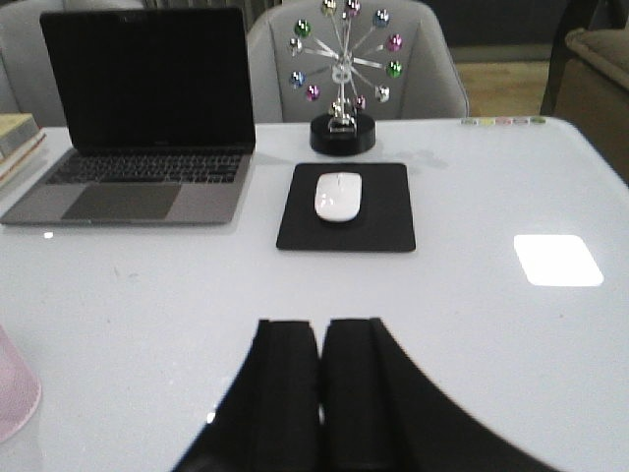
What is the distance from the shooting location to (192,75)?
0.721m

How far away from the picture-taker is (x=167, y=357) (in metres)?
0.453

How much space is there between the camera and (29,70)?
108.6 centimetres

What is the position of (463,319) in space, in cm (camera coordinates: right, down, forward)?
(14.8, 9.2, 47.2)

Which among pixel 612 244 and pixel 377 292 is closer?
pixel 377 292

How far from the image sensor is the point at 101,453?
0.381m

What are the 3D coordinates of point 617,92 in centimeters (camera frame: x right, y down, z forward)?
(78.7, -33.8, 125.4)

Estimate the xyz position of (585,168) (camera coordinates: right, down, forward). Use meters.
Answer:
(0.380, -0.078, 0.677)

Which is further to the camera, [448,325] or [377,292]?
[377,292]

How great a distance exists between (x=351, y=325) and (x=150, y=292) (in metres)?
0.454

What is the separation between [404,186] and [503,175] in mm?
140

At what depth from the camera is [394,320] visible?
47.5 cm

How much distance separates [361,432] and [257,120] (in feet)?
2.959

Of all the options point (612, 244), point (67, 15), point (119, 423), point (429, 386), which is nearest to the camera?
point (429, 386)

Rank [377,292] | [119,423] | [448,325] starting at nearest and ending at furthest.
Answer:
[119,423] → [448,325] → [377,292]

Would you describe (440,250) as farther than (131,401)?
Yes

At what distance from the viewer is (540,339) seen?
1.472ft

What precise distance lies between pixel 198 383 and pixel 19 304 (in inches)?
9.23

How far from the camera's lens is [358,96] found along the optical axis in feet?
2.446

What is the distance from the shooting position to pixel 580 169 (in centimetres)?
67.5

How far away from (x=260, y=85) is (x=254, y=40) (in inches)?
3.37

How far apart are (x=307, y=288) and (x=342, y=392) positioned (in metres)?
0.428

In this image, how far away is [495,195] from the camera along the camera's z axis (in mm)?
637
